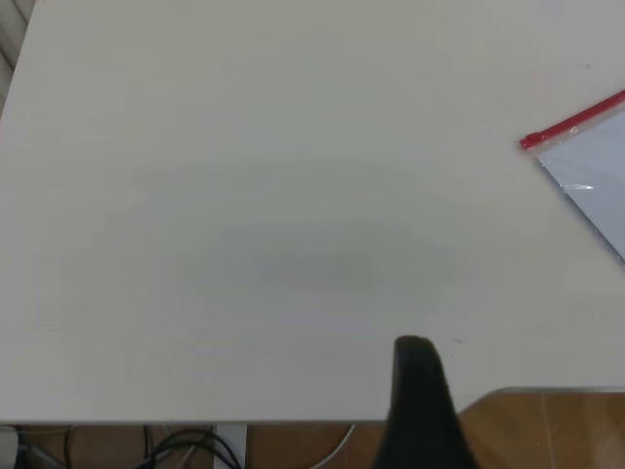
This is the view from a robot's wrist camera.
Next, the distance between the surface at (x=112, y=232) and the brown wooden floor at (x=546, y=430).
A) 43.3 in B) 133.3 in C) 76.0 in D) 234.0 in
A
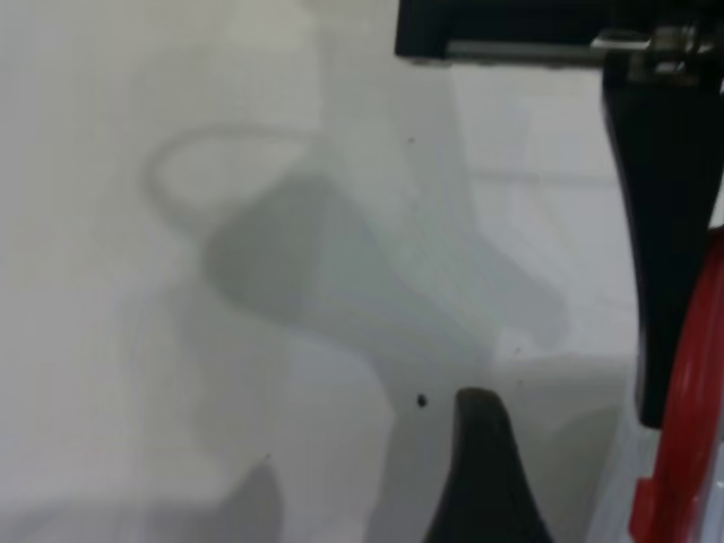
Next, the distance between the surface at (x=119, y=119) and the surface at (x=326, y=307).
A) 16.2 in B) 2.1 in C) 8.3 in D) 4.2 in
D
